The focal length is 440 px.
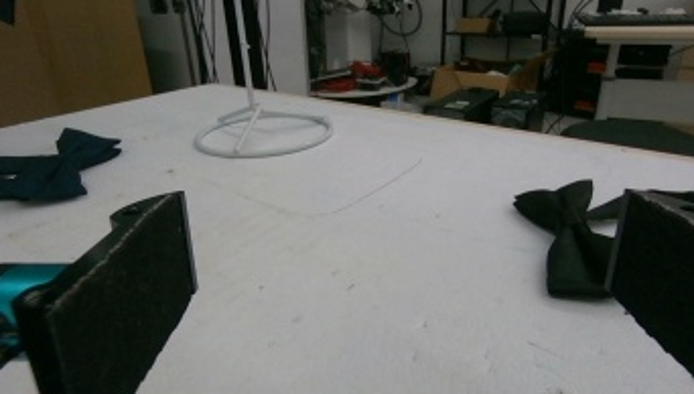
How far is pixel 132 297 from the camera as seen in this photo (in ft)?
0.234

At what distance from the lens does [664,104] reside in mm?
1512

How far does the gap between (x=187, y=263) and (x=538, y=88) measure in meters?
2.879

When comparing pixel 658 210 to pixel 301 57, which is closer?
pixel 658 210

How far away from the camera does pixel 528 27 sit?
270.5cm

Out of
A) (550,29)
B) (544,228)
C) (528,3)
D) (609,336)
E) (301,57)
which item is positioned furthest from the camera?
(528,3)

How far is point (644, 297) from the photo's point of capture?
80mm

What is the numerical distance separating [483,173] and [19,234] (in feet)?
1.043

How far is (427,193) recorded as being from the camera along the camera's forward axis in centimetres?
30.5

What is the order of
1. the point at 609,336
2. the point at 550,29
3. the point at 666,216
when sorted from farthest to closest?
the point at 550,29, the point at 609,336, the point at 666,216

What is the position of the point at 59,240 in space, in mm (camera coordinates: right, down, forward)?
(-176, 27, 272)

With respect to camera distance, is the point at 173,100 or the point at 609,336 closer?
the point at 609,336

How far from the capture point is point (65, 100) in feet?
5.479

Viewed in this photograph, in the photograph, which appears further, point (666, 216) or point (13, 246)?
point (13, 246)

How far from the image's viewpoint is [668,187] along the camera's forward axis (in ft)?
0.964

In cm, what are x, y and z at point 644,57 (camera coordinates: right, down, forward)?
(142.0, -66.4, 206.1)

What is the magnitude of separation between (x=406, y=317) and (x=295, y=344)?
49 millimetres

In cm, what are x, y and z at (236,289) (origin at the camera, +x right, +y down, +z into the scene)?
(-5.4, 4.5, 21.8)

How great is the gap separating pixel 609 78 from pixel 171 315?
1.803 m

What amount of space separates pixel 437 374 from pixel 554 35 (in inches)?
118.47

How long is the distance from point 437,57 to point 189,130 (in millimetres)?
3112

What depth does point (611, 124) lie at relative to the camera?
1113 mm

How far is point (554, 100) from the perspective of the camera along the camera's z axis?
2651mm
